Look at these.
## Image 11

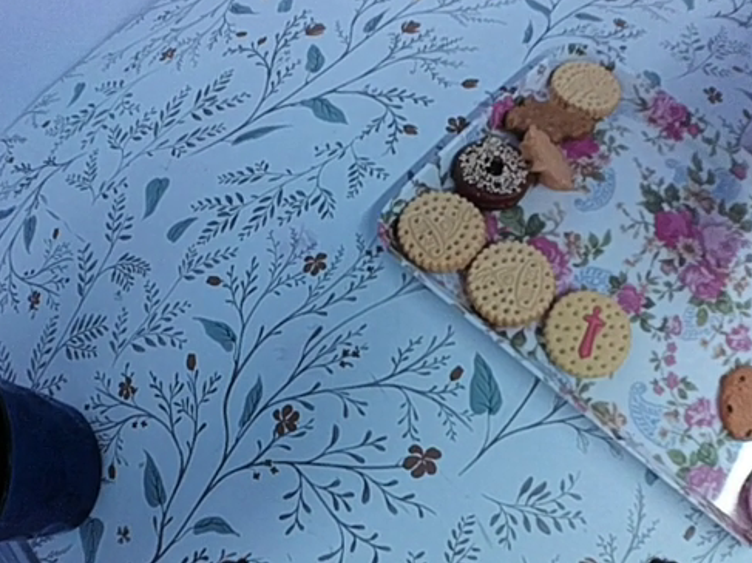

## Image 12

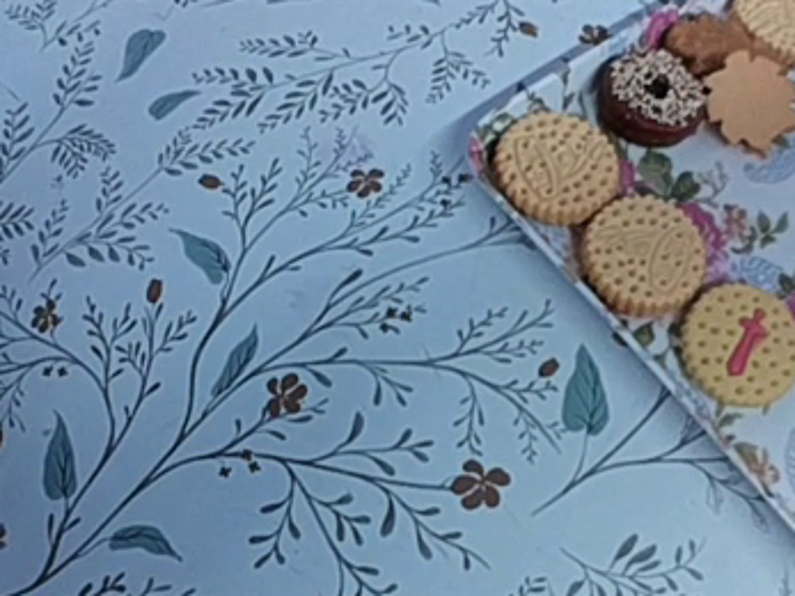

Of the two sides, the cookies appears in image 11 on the right.
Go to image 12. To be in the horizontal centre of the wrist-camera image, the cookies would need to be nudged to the left.
